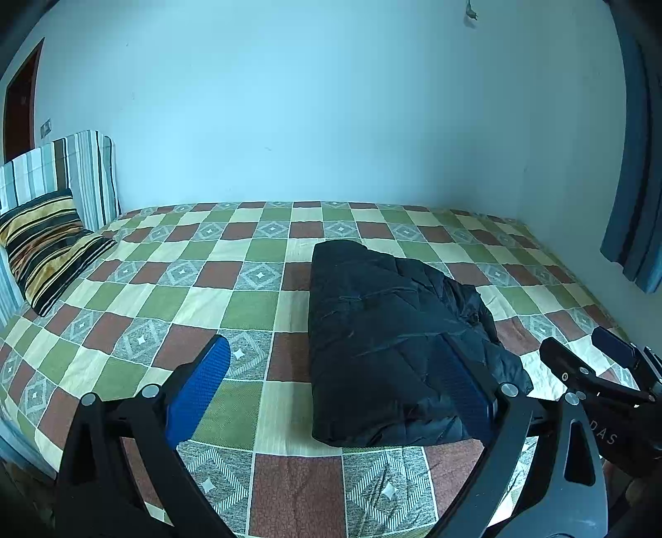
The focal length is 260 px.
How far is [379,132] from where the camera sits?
0.794m

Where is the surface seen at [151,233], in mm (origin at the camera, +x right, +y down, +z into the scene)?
(-598, -113, 693)

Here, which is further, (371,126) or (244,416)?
(371,126)

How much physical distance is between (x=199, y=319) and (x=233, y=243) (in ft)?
0.928

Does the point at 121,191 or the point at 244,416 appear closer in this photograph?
the point at 244,416

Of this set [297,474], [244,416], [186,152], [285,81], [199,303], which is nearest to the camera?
[297,474]

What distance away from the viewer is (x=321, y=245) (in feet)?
1.568

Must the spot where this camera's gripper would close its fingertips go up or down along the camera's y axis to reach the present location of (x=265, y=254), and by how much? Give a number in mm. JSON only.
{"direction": "up", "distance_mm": 65}

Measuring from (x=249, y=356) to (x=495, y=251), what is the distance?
28.46 inches

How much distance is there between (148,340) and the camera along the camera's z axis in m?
0.349

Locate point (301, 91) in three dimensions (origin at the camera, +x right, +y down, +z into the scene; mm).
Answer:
(-103, -593, 713)

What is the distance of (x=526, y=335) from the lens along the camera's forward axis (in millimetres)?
381

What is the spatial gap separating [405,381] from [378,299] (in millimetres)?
132

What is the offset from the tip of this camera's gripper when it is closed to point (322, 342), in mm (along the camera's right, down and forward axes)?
(-11, 57, 173)

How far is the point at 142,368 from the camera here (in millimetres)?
298

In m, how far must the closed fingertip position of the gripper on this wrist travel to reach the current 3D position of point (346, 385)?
0.139

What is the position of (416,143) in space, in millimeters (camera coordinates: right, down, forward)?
(305, -446, 809)

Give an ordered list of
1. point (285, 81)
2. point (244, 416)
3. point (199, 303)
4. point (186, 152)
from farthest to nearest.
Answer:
point (186, 152) → point (285, 81) → point (199, 303) → point (244, 416)

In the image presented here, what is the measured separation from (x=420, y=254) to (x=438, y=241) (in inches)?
4.24

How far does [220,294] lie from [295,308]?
0.514ft

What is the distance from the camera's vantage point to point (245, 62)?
637mm

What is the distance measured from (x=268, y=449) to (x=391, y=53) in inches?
41.68

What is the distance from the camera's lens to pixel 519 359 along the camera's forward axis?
0.807 ft

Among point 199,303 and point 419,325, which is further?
point 199,303

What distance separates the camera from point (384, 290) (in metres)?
0.355

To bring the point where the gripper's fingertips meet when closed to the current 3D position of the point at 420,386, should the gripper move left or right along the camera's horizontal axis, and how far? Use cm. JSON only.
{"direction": "right", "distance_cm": 8.9}

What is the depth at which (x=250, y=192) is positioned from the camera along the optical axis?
89.2 cm
